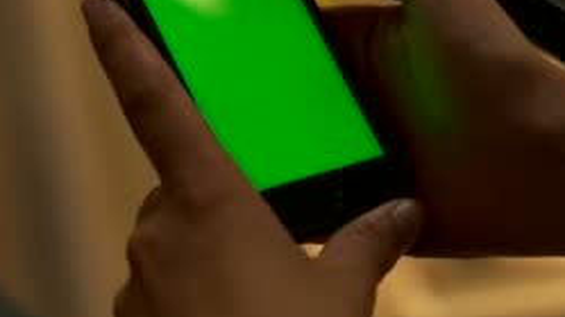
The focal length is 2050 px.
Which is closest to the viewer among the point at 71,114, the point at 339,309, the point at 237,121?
the point at 339,309

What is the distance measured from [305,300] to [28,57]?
10.2 ft

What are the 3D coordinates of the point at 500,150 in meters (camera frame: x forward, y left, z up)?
(0.93, -0.10, 0.00)

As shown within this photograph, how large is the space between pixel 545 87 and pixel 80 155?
2.91m

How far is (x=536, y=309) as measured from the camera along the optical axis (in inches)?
175

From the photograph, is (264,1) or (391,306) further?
(391,306)

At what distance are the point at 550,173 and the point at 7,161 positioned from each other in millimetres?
2989

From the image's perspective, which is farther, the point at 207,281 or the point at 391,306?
the point at 391,306

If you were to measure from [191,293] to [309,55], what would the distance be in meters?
0.27

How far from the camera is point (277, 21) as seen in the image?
97 cm

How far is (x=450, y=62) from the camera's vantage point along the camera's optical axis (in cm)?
95

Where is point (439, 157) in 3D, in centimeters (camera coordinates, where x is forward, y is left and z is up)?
(95, -7, 0)

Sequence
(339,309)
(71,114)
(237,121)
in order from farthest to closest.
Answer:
(71,114) > (237,121) > (339,309)

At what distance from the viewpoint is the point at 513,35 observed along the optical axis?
0.95 metres

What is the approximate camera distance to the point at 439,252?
95cm

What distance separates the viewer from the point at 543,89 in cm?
93

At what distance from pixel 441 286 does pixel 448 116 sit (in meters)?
3.56

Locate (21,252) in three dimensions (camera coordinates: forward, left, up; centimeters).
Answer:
(386, 49, -18)

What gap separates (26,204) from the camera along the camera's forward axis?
3865mm

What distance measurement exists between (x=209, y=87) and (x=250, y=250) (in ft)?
0.72

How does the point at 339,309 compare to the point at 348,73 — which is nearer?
the point at 339,309

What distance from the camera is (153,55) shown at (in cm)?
78

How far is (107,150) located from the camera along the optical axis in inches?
151
